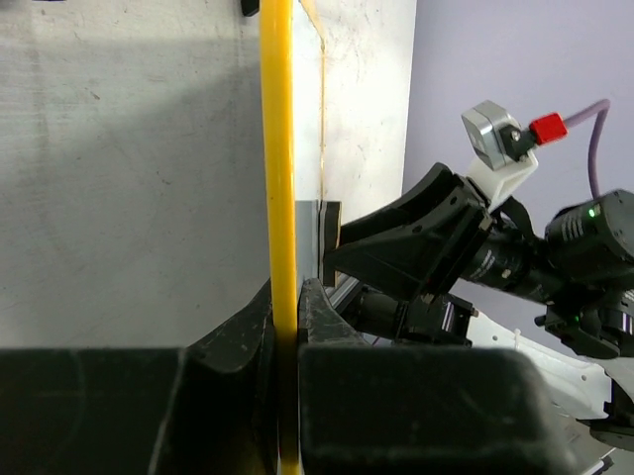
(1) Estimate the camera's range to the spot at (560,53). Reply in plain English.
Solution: About 23.3 inches from the camera.
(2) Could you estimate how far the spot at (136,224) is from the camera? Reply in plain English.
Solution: Close to 8.0 inches.
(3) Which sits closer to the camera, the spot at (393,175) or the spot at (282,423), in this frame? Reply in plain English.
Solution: Should be the spot at (282,423).
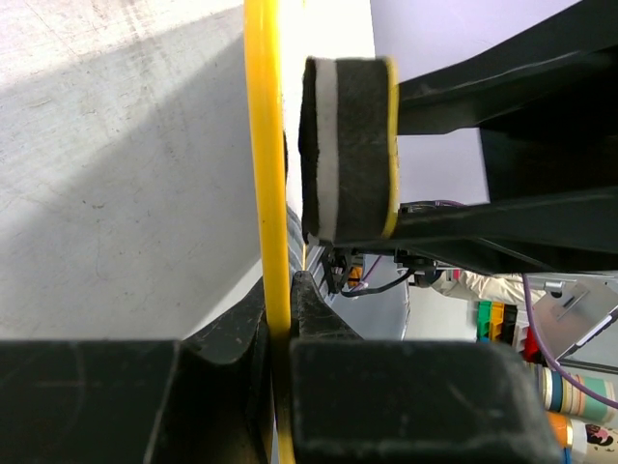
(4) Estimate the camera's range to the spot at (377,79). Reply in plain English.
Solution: About 2.9 inches from the camera.
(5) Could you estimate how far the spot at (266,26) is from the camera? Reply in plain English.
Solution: Close to 2.5 inches.
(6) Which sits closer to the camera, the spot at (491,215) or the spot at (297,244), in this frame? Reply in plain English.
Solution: Should be the spot at (491,215).
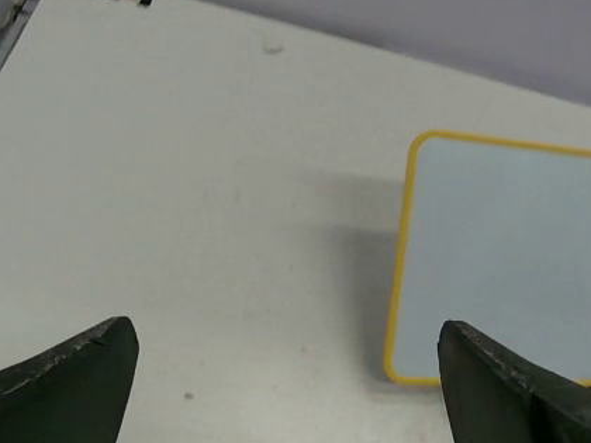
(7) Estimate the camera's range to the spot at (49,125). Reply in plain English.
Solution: About 22.0 inches from the camera.
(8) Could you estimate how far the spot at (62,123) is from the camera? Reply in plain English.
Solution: Close to 22.2 inches.
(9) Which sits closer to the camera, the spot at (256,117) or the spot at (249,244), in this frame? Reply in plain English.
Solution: Should be the spot at (249,244).
